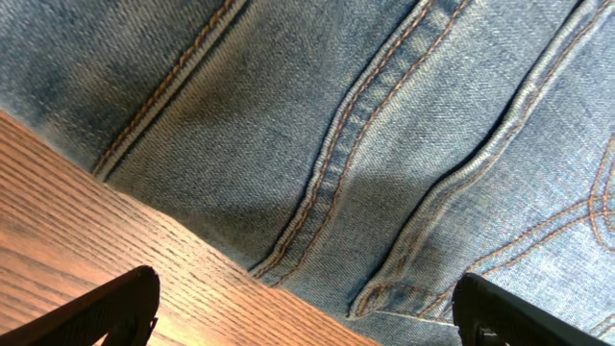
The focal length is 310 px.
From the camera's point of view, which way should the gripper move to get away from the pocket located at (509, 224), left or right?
left
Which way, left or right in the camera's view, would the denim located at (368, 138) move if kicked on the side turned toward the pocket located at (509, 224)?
left
